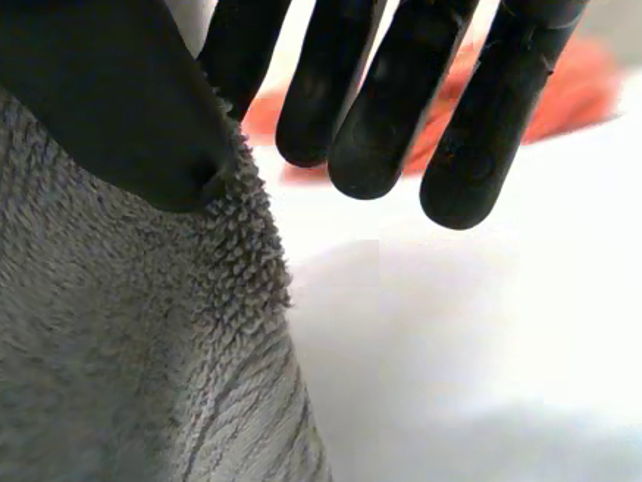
the point at column 608, row 116 vs the point at column 344, row 246 closest: The point at column 344, row 246
point-to-point distance the point at column 344, row 246–the point at column 591, row 144: 19.1 cm
farther-by the point at column 608, row 124 vs the point at column 591, row 171: 7.4 cm
extra camera distance the point at column 626, row 22 compared to the point at column 591, row 144: 23.3 cm
the point at column 341, row 234 z-depth: 41.9 cm
straight-line distance the point at column 341, row 234 to the point at column 608, row 124: 22.5 cm
Euclidean distance the point at column 591, row 171 to the point at column 608, row 116: 11.8 cm
